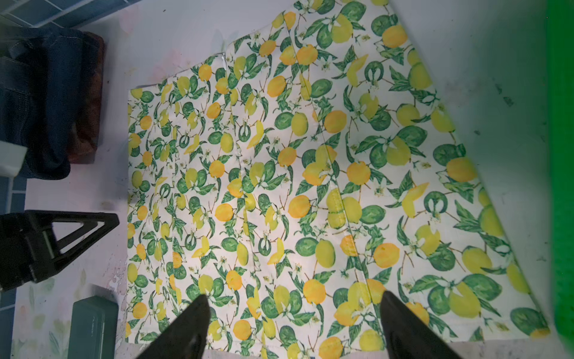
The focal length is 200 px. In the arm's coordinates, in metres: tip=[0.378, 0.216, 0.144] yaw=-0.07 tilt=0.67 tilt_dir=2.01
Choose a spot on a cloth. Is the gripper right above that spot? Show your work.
Cloth: pixel (309, 197)
Going straight down, the gripper lands at: (333, 249)
Error right in the image ≈ -0.025 m
Error up in the image ≈ 0.052 m
Image right, in the arm's axes = (cos(yaw), sin(yaw)) = (cos(-0.07), sin(-0.07)) = (0.998, -0.070)
Image up, in the arm's axes = (-sin(yaw), cos(yaw)) = (0.070, 0.998)
Move = error right × image right + error up × image up = -0.025 × (0.998, -0.070) + 0.052 × (0.070, 0.998) = (-0.021, 0.054) m
Goal = tip + move = (0.378, 0.216) + (-0.021, 0.054) = (0.357, 0.270) m
Length of the move = √((-0.021)² + 0.054²) = 0.058 m
Lined up (within 0.02 m)? 0.058 ≥ 0.02, so no
